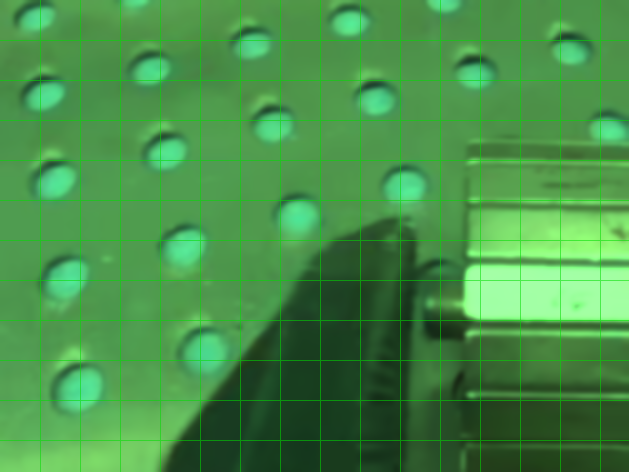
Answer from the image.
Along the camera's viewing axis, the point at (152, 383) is 13 centimetres out.
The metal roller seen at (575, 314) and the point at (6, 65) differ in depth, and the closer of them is the metal roller seen at (575, 314).
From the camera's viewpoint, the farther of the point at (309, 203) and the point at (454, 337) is the point at (309, 203).
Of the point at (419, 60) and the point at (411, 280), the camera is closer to the point at (411, 280).
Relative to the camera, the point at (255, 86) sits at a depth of 15 centimetres.
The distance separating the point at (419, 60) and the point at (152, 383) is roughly 6 centimetres.
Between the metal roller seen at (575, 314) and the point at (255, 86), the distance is 7 centimetres.
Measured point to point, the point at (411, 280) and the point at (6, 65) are 10 centimetres apart.
